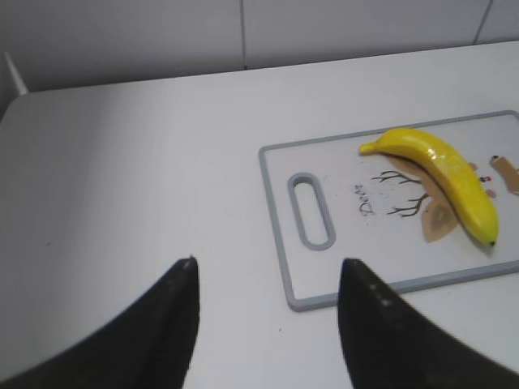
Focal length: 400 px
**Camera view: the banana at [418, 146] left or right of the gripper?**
right

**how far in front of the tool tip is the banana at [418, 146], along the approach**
36.7 cm

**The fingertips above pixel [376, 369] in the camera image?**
yes

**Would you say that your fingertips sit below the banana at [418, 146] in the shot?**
yes

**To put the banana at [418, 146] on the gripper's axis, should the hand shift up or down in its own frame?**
down

